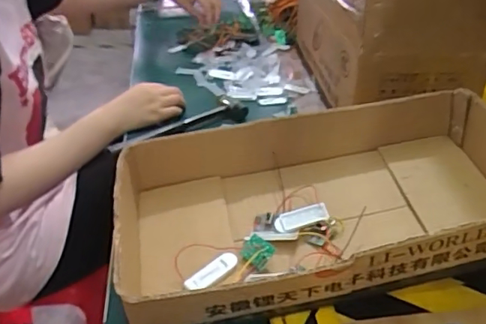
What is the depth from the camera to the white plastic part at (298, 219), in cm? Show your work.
Edge pixels: (274, 226), (328, 211)
Real size parallel to the image plane: about 6.1 cm
Size in pixels = sqrt((328 - 274)^2 + (226 - 211)^2) = 56 px
Focal length: about 520 px
Distance = focal length * real size / size in pixels = 520 * 6.1 / 56 = 56.6 cm
